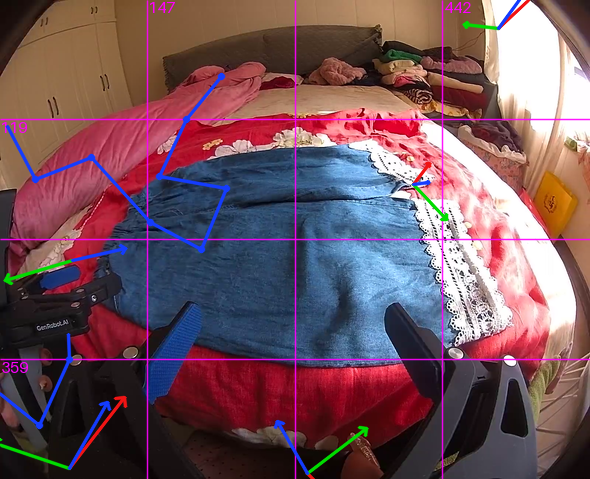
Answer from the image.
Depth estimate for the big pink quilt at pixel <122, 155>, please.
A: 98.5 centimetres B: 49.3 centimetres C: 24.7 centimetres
B
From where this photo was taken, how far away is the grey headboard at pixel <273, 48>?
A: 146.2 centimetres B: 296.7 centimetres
A
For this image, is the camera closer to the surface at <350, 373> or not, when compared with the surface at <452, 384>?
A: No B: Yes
A
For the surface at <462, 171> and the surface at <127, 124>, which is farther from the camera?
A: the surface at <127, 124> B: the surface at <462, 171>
A
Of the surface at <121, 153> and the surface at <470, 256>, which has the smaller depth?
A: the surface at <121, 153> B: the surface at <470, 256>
B
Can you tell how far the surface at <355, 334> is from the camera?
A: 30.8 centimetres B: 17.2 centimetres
B
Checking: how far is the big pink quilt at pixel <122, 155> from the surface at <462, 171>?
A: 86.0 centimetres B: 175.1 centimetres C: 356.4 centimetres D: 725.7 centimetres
A
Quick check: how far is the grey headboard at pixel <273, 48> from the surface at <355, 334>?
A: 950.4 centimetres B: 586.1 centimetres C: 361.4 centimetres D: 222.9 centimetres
D
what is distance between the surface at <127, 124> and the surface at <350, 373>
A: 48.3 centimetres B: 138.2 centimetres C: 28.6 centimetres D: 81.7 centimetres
D
